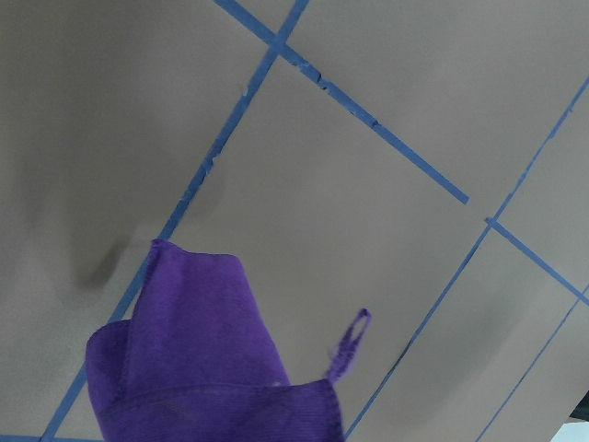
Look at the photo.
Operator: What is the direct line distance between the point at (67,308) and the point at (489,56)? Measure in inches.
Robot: 18.6 inches.
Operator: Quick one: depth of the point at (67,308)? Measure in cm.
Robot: 34.1 centimetres.
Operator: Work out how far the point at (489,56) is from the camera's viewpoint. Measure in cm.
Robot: 45.5 centimetres.
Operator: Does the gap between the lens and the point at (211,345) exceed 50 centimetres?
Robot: Nope.
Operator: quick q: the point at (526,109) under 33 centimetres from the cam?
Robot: Nope.
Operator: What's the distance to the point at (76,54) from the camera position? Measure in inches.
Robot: 10.9 inches.
